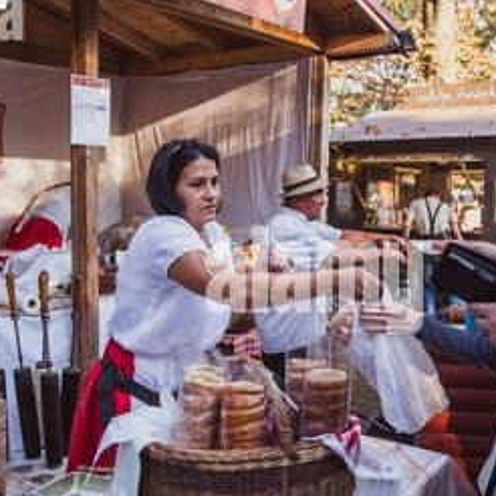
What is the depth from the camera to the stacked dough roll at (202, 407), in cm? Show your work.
Edges: (204, 364), (194, 449)
Physical size across the line of sight ≈ 18.7 cm
Apparent size = √((204 − 194)² + (449 − 364)²) = 86 px
Focal length ≈ 700 px
Depth = focal length × physical size ÷ apparent size = 700 × 18.7 ÷ 86 = 152.2 cm
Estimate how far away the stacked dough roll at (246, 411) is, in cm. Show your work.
Edges: (243, 381), (243, 449)
Physical size across the line of sight ≈ 14.9 cm
Apparent size = 449 − 381 = 68 px
Depth = focal length × physical size ÷ apparent size = 700 × 14.9 ÷ 68 = 153.4 cm
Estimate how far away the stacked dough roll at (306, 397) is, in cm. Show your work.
Edges: (308, 357), (309, 437)
Physical size across the line of sight ≈ 19.6 cm
Apparent size = √((309 − 308)² + (437 − 357)²) = 80 px
Depth = focal length × physical size ÷ apparent size = 700 × 19.6 ÷ 80 = 171.5 cm
